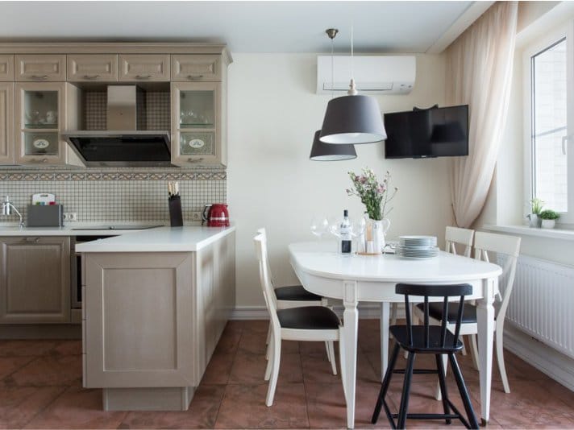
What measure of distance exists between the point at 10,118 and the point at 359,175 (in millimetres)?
3115

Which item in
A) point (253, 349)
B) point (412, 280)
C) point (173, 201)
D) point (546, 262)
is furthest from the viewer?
point (173, 201)

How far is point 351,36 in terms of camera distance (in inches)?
129

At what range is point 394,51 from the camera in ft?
11.9

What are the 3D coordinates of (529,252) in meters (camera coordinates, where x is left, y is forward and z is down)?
(-1.68, 2.65, 0.26)

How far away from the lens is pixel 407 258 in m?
2.22

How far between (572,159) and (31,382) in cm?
370

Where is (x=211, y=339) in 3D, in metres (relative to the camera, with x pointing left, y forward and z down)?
(0.47, 2.35, 0.77)

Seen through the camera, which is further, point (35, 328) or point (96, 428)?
point (35, 328)

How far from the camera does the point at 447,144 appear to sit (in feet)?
10.7

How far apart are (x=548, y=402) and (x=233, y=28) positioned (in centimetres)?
333

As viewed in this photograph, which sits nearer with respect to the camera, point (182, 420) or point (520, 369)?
point (182, 420)

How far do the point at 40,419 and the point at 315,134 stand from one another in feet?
8.33

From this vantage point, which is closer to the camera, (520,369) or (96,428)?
(96,428)

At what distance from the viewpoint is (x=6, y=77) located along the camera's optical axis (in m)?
3.22

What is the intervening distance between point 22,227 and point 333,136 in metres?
2.99

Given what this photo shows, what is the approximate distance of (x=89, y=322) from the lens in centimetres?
189

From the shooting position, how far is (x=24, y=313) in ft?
10.1

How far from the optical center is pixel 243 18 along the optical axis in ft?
9.63

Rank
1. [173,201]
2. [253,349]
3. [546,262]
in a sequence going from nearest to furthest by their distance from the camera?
[546,262] → [253,349] → [173,201]

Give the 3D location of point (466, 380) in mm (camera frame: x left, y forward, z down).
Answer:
(-1098, 2332, 1015)

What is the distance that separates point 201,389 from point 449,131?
2750 mm

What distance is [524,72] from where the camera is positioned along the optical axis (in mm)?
2997
